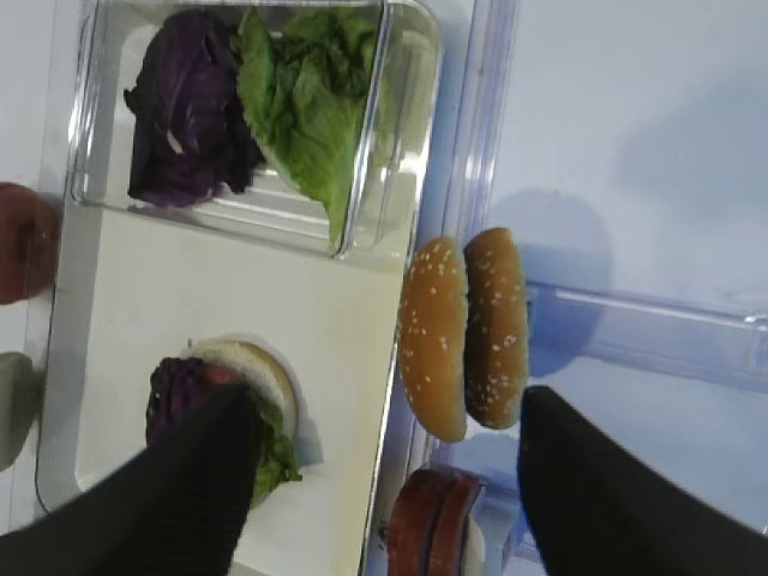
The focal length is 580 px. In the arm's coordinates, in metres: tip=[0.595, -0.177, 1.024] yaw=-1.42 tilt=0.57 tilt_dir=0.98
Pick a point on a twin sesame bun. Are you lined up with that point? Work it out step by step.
Twin sesame bun: pixel (451, 378)
Going straight down, the gripper lands at: (513, 354)
Gap right in the picture ≈ -0.018 m
Gap up in the picture ≈ -0.007 m
Picture right, in the arm's axes = (cos(yaw), sin(yaw)) = (cos(-1.42), sin(-1.42)) = (0.150, -0.989)
Picture up, in the arm's axes = (-sin(yaw), cos(yaw)) = (0.989, 0.150)
Move = gap right × picture right + gap up × picture up = -0.018 × (0.150, -0.989) + (-0.007) × (0.989, 0.150) = (-0.010, 0.017) m
Goal = tip + move = (0.595, -0.177) + (-0.010, 0.017) = (0.585, -0.160) m
Distance to move = √((-0.010)² + 0.017²) = 0.01972 m
Lined up (within 0.02 m)? 0.01972 < 0.02, so yes
